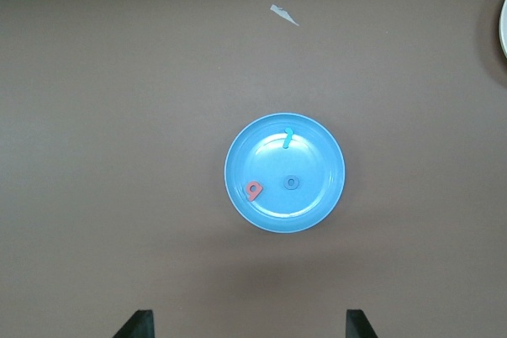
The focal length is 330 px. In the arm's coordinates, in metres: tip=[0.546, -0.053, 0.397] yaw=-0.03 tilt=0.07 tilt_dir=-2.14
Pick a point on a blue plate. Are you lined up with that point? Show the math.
Blue plate: at (284, 169)
Where the gripper would land: (274, 195)
Error right in the picture ≈ 0.018 m
Error up in the picture ≈ 0.045 m
Picture right, in the arm's axes = (cos(yaw), sin(yaw)) = (cos(-0.03), sin(-0.03)) = (1.000, -0.030)
Picture up, in the arm's axes = (-sin(yaw), cos(yaw)) = (0.030, 1.000)
Move = error right * picture right + error up * picture up = 0.018 * (1.000, -0.030) + 0.045 * (0.030, 1.000) = (0.019, 0.044) m
Target = tip + move = (0.546, -0.053) + (0.019, 0.044) = (0.565, -0.009) m
Length of the move = sqrt(0.019^2 + 0.044^2) = 0.048 m
Lined up (within 0.02 m)? 0.048 >= 0.02, so no
